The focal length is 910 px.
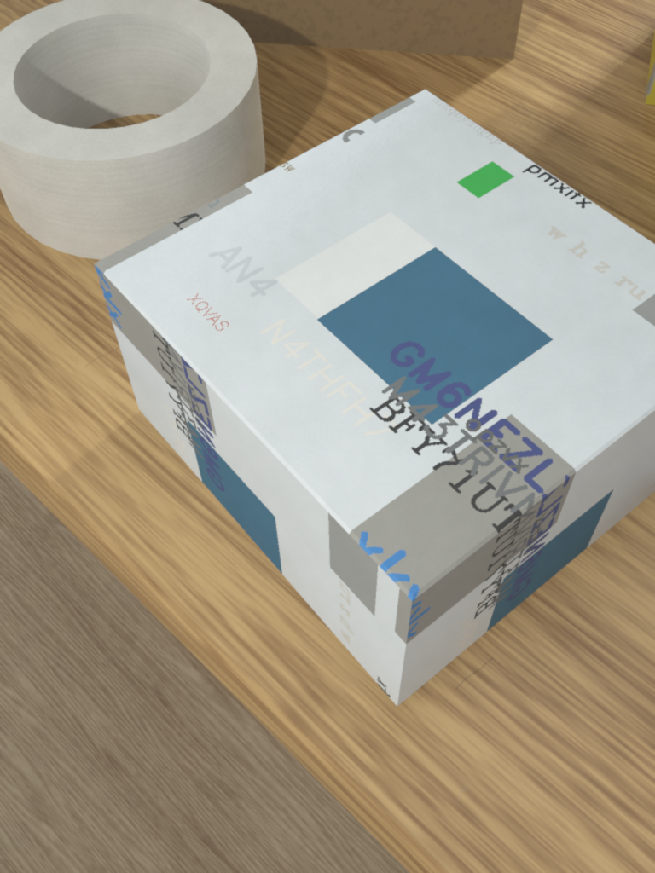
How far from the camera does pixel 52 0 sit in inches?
18.52

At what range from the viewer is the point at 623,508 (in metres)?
0.28

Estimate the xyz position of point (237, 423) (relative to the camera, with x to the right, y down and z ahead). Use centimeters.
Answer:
(-2.3, -0.3, 23.2)

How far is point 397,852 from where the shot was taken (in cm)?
25.3

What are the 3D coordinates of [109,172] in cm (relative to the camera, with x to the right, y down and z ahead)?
(-7.8, -9.4, 32.6)

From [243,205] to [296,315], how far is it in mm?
47

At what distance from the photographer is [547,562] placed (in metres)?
0.26

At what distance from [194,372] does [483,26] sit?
275 millimetres

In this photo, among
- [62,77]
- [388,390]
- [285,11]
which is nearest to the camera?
[388,390]

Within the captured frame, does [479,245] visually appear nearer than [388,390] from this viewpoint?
No

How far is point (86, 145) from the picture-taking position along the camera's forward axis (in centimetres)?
32.6

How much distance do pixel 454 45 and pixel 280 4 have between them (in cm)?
8.4

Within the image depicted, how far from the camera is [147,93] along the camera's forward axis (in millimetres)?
405

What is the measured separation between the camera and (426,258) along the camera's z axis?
0.846 ft

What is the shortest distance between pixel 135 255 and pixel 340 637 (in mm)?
125

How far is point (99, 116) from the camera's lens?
0.41 m

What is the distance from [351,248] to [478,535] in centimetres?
9.7

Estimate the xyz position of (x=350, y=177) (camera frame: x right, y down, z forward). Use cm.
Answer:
(0.7, -7.9, 27.8)

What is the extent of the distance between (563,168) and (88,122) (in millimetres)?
210

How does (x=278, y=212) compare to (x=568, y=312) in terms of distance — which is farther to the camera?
(x=278, y=212)

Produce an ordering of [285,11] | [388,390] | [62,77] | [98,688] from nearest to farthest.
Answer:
[388,390] → [62,77] → [285,11] → [98,688]

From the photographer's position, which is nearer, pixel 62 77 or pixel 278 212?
pixel 278 212

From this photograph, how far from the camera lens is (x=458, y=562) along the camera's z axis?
0.668 feet
